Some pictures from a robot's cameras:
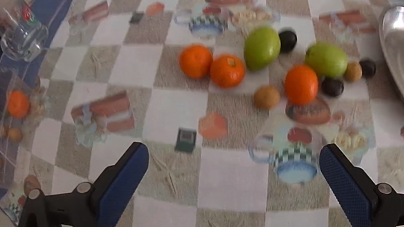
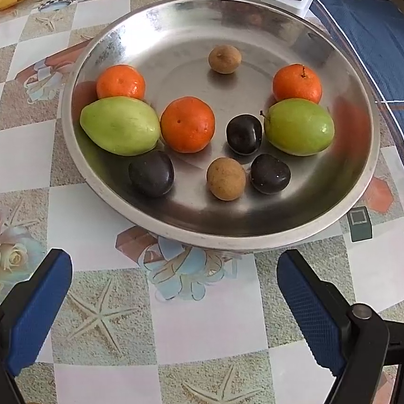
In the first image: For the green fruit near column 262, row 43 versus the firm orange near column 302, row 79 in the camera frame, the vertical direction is up.
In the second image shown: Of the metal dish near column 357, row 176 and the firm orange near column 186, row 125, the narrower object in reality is the firm orange.
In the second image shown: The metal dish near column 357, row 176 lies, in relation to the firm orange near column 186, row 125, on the right side of it in the image.
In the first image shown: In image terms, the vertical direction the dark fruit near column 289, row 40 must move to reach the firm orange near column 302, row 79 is down.
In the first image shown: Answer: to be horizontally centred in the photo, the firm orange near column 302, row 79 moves left.
